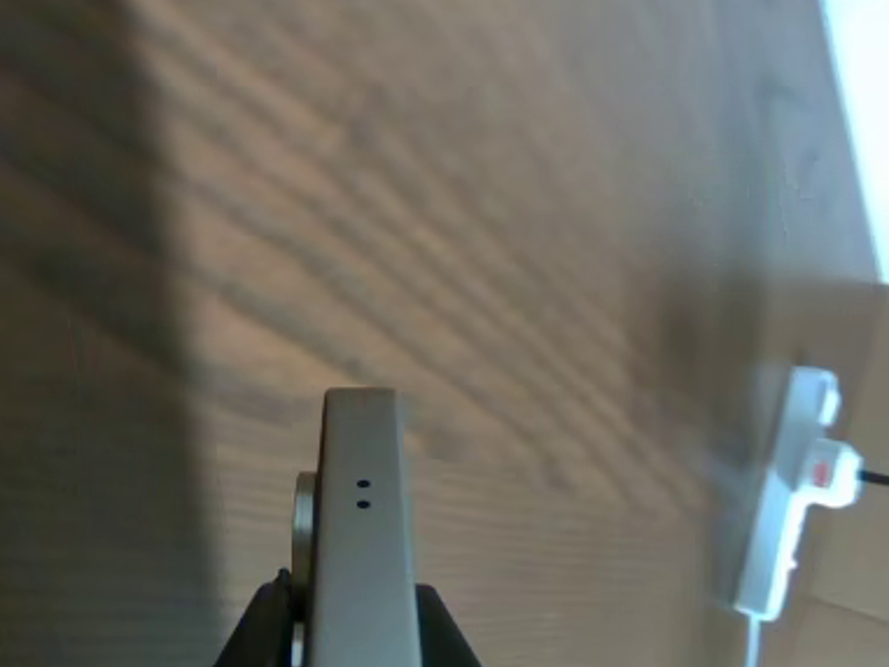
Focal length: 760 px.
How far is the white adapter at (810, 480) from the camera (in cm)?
61.3
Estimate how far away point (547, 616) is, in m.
0.320
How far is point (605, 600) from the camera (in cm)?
37.3
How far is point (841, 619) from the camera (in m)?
0.910
